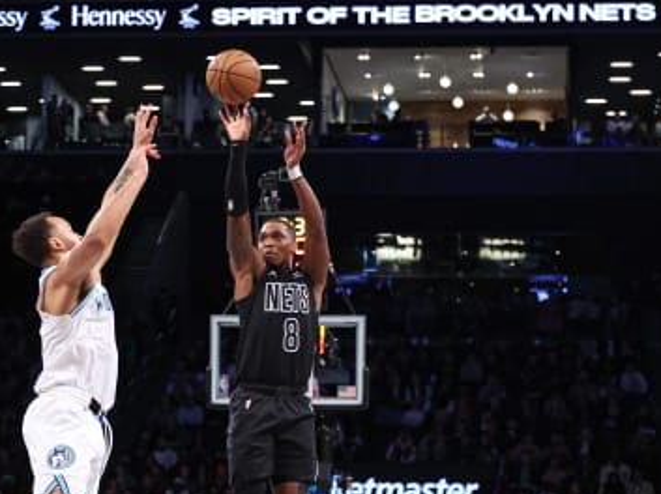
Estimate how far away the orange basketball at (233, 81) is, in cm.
842.2
